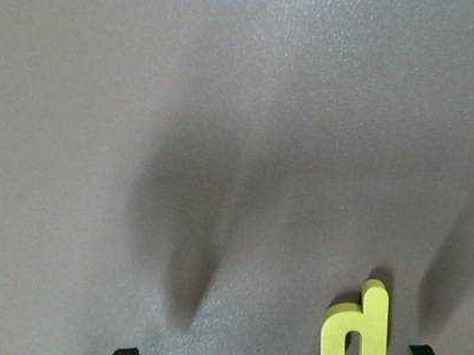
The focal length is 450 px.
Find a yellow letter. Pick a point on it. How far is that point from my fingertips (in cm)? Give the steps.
Where the fingertips would meet: pixel (275, 353), depth ≈ 16.4 cm
Yellow letter: pixel (344, 318), depth ≈ 15.6 cm
Forward = object depth - fingertip depth = 15.6 - 16.4 = -0.8 cm
Right of the fingertips ≈ 2.5 cm
Down from the fingertips ≈ -1.5 cm
Total distance = sqrt(forward^2 + right^2 + down^2) = sqrt((-0.8)^2 + 2.5^2 + (-1.5)^2) = 3.0 cm
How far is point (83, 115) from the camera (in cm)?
15.3
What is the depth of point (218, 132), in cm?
15.3
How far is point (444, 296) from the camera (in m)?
0.16
